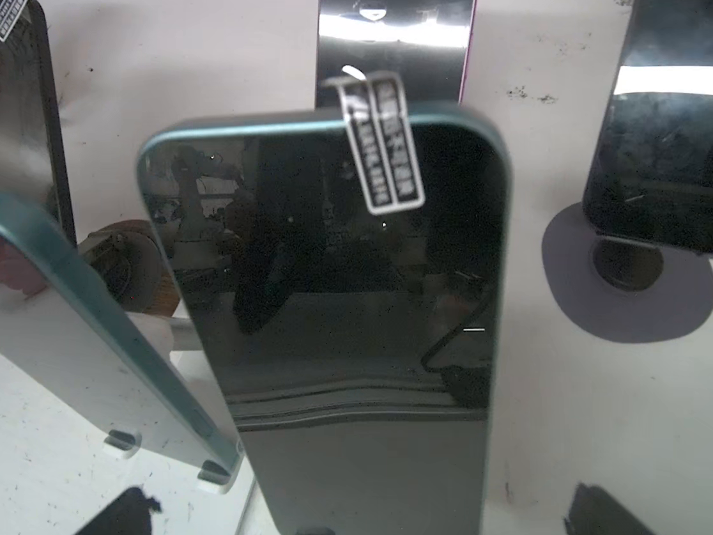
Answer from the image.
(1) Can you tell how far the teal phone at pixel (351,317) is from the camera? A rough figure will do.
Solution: ~10 cm
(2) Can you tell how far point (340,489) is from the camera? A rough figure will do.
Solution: ~14 cm
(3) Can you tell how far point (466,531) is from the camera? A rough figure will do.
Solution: ~14 cm
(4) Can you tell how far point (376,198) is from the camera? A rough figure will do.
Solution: ~8 cm
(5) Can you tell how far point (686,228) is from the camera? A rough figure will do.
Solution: ~16 cm
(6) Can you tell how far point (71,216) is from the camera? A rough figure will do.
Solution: ~21 cm
